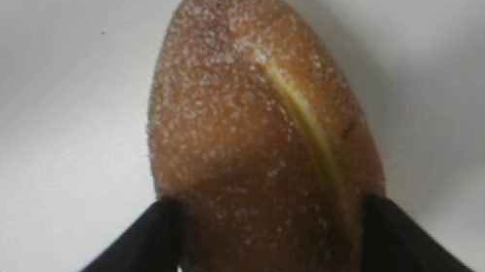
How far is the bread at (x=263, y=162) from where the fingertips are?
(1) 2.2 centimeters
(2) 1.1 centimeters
(1)
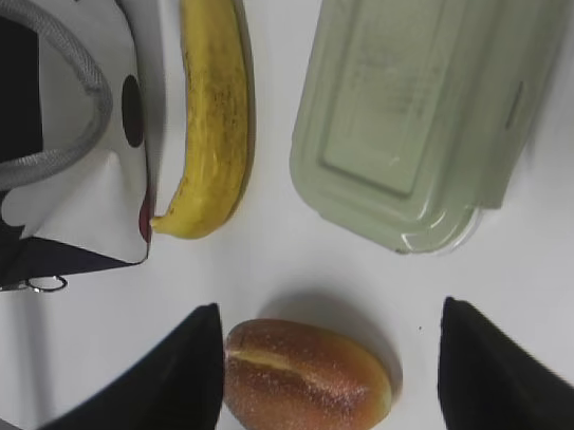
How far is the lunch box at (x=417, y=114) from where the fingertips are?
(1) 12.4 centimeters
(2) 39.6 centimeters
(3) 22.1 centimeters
(1)
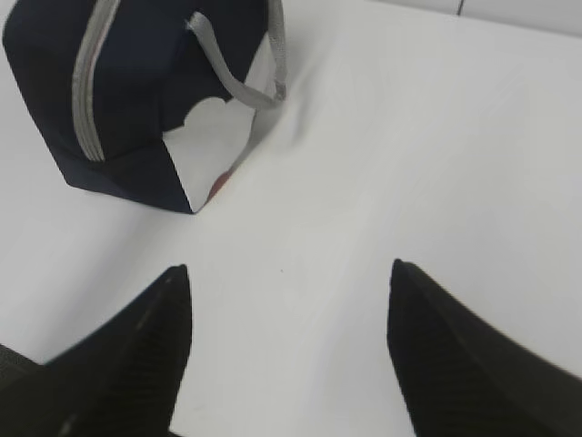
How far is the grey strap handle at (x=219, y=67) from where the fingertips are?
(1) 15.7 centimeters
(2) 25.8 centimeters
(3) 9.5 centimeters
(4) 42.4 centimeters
(2)
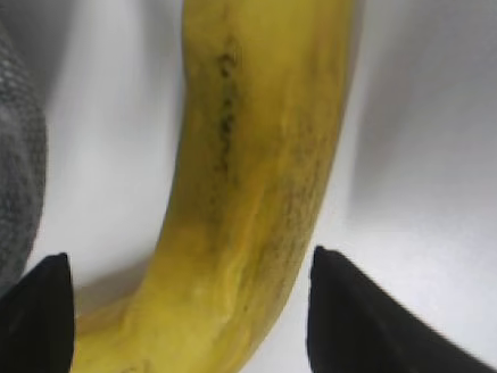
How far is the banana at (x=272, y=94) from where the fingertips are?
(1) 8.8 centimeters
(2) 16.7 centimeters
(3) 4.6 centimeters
(3)
